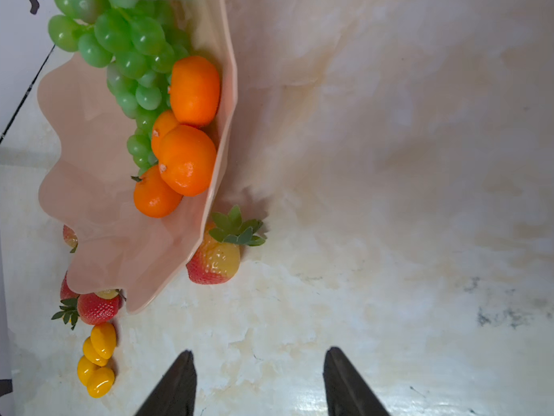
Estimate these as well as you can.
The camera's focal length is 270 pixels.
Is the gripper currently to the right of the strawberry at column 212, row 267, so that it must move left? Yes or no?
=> yes
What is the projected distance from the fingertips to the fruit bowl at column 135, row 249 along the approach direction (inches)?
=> 5.1 in
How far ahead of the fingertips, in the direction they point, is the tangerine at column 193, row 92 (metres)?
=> 0.128 m
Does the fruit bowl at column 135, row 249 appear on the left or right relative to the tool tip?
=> left
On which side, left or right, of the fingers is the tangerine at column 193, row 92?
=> left
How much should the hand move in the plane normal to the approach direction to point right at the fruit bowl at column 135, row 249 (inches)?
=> left: 4.3 in; down: 1.6 in
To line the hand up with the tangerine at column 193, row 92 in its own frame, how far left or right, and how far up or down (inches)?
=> left: 1.8 in; up: 3.0 in
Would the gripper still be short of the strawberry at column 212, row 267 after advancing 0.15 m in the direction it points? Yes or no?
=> no
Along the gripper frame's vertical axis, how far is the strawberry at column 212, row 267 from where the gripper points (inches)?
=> down: 1.0 in
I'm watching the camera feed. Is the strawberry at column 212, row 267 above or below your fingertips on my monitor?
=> above
